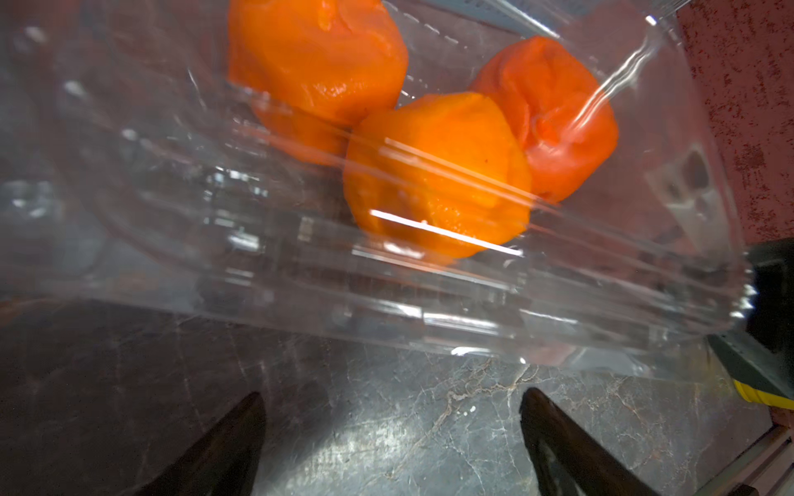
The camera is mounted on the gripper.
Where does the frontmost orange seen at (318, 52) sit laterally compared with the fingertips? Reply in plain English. The horizontal offset in the image from the tool tip to the frontmost orange seen at (318, 52) is 0.030 metres left.
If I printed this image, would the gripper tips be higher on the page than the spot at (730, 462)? Yes.
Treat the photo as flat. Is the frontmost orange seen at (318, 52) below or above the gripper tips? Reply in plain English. In the photo, the frontmost orange seen at (318, 52) is above the gripper tips.
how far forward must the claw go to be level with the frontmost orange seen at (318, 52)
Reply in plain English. The gripper's remaining advance to be level with the frontmost orange seen at (318, 52) is 0.068 metres.
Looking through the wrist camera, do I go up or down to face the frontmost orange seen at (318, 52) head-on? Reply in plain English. In this camera frame, the fingers aim at the frontmost orange seen at (318, 52) once they move up.
